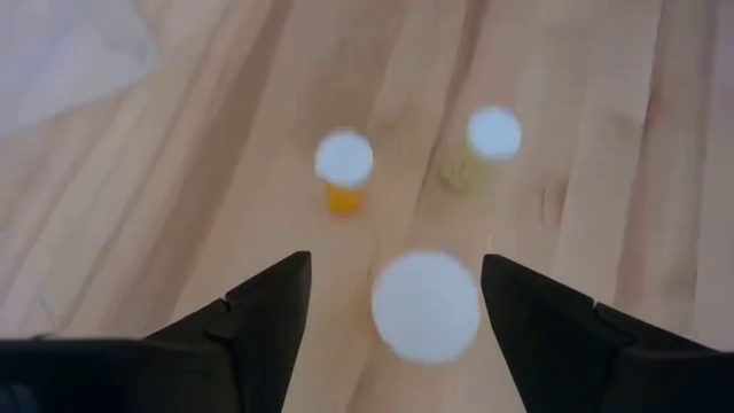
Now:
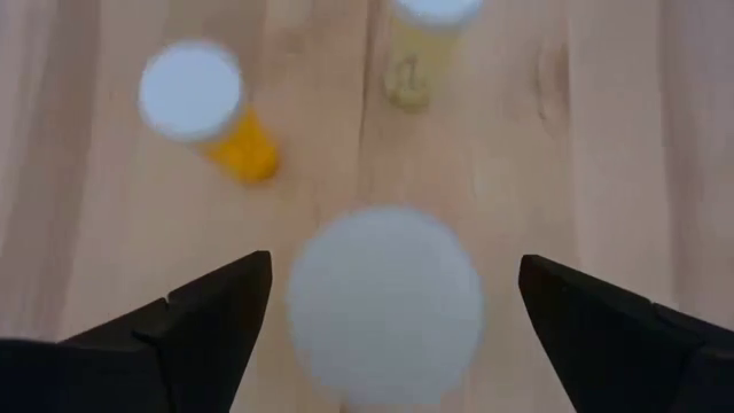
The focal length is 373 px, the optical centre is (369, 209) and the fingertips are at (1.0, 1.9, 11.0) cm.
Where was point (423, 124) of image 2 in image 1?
[460, 204]
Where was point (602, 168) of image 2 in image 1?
[576, 260]
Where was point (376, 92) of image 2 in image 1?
[435, 172]
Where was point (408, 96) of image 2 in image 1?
[456, 184]
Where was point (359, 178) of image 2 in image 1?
[409, 229]
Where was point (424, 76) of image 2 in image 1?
[470, 176]
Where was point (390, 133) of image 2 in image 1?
[437, 203]
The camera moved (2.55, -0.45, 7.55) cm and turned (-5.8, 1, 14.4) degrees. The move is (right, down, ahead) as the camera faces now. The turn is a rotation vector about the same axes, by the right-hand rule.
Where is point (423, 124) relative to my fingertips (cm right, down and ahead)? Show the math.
In image 1: (460, 204)
Lens distortion: small
Corrected for the turn = (460, 204) rotated by (5.8, -1, -14.4) degrees = (445, 145)
Shift in x = 445 − 423 = 22 px
Pixels from centre = 445 − 369 = 76 px
Depth = (focal length × move right − pixels from centre × move ahead) / shift = (373 × 2.55 − 76 × 7.55) / 22 = (951.15 − 573.8) / 22 = 377.35 / 22 = 17.2 cm
Right of the camera = (x − centre x) × depth / focal length = (423 − 369) × 17.2 / 373 = 2.5 cm
Down from the camera = (y − centre y) × depth / focal length = (124 − 209) × 17.2 / 373 = -3.9 cm
From the fingertips = (right, down, depth) − fingertips = (2.5, -3.9, 17.2) − (1.0, 1.9, 11.0) = (1.5, -5.8, 6.2) cm
Is that point where the fingertips would close? no
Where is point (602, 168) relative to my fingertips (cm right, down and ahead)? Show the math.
In image 1: (576, 260)
Lens distortion: small
Corrected for the turn = (576, 260) rotated by (5.8, -1, -14.4) degrees = (569, 171)
Shift in x = 569 − 602 = -33 px
Pixels from centre = 569 − 369 = 200 px
Depth = (focal length × move right − pixels from centre × move ahead) / shift = (373 × 2.55 − 200 × 7.55) / (-33) = (951.15 − 1510) / (-33) = -558.85 / (-33) = 16.9 cm
Right of the camera = (x − centre x) × depth / focal length = (602 − 369) × 16.9 / 373 = 10.6 cm
Down from the camera = (y − centre y) × depth / focal length = (168 − 209) × 16.9 / 373 = -1.9 cm
From the fingertips = (right, down, depth) − fingertips = (10.6, -1.9, 16.9) − (1.0, 1.9, 11.0) = (9.6, -3.8, 5.9) cm
Is that point where the fingertips would close? no
